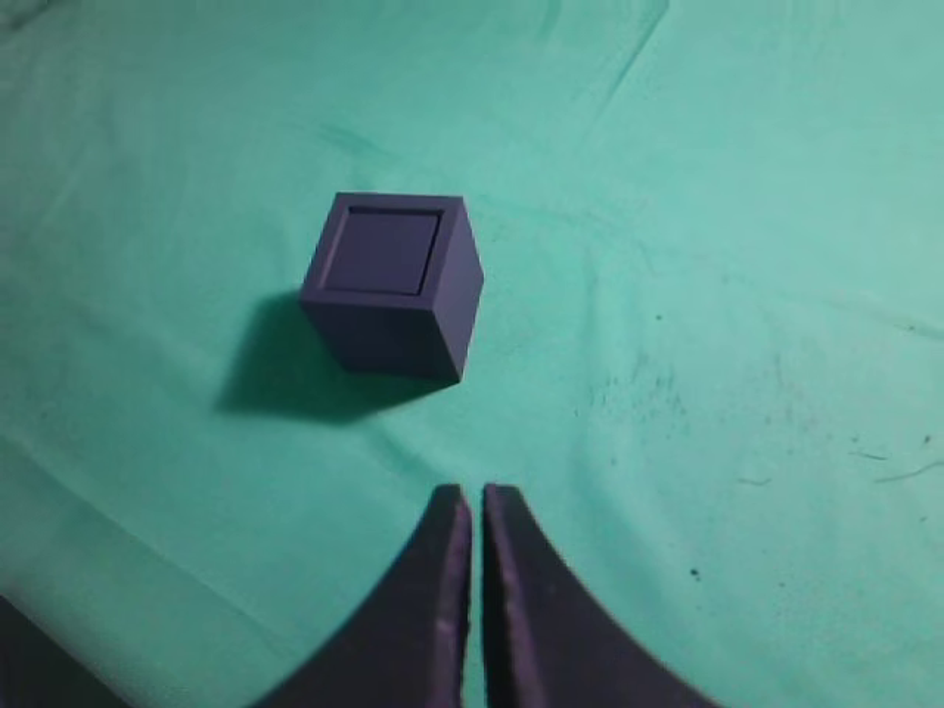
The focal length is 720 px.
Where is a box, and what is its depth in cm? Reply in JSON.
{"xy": [387, 337], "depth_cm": 42.4}
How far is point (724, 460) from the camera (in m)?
0.40
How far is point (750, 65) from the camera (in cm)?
55.7
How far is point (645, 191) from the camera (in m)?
0.51
